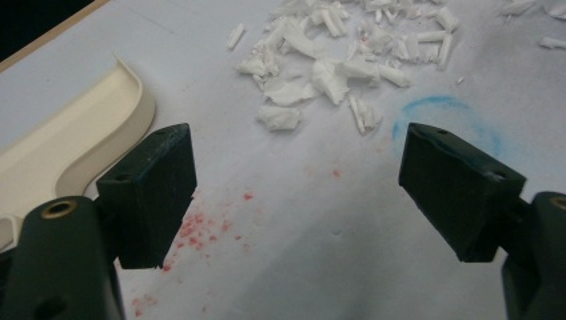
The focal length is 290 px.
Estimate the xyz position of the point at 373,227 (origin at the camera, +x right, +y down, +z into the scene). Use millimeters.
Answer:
(38, 28, 123)

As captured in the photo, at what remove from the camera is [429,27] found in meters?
0.177

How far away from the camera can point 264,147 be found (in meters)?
0.160

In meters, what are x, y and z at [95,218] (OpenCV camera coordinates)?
(-0.043, 0.013, 0.067)

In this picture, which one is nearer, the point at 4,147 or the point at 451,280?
the point at 451,280

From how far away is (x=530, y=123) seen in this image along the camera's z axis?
0.423 feet

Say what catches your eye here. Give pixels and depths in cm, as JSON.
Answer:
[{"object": "scraps", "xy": [334, 60], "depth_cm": 17.6}, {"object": "dustpan", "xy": [72, 140], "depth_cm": 20.8}]

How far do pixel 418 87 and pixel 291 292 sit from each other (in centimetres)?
12.2

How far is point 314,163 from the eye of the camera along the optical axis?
14.7 centimetres

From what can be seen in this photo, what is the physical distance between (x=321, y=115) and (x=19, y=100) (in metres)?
0.284

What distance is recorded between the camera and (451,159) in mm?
82

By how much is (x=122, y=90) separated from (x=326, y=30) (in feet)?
0.527

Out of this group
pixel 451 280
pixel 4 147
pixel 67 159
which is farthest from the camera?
pixel 4 147

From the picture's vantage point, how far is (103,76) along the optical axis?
249mm

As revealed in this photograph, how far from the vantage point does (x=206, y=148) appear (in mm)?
171

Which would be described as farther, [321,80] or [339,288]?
[321,80]

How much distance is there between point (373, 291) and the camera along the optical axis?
0.362ft

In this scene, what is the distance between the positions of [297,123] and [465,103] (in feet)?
0.279
